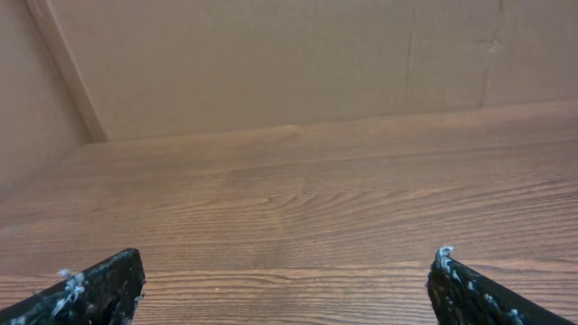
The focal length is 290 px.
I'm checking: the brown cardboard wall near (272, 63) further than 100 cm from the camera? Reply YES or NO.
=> NO
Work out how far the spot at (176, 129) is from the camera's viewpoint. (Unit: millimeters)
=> I'd say 660 mm.
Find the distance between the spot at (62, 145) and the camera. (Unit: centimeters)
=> The camera is 64.9 cm from the spot at (62, 145).
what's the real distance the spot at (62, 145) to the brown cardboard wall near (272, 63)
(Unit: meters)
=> Looks like 0.504 m.
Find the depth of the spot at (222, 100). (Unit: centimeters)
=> I'd estimate 61.8 cm.
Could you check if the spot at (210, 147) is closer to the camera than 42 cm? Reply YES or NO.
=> NO
